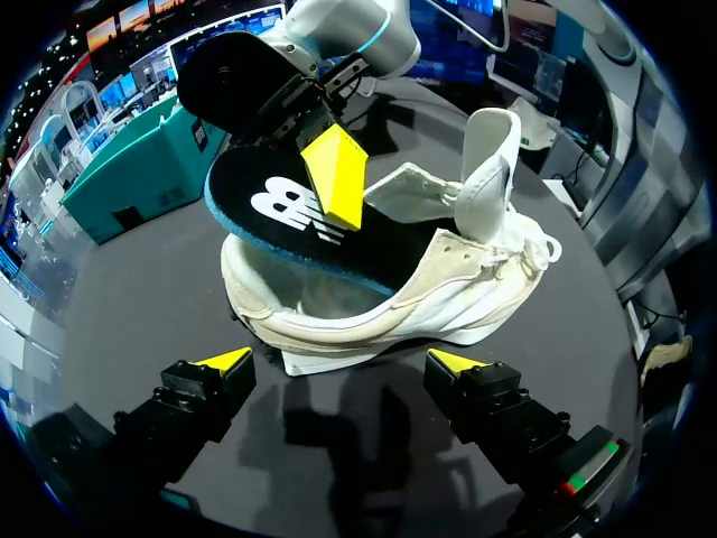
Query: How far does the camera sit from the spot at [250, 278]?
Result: 103 mm
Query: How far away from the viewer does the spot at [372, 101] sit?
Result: 491 mm
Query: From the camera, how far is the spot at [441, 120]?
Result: 430 mm
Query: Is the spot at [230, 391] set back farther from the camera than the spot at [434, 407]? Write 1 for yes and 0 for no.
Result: 0
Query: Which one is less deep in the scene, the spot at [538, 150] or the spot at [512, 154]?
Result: The spot at [512, 154]
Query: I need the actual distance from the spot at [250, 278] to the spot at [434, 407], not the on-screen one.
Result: 167 mm
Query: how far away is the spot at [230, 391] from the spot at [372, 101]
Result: 635 mm
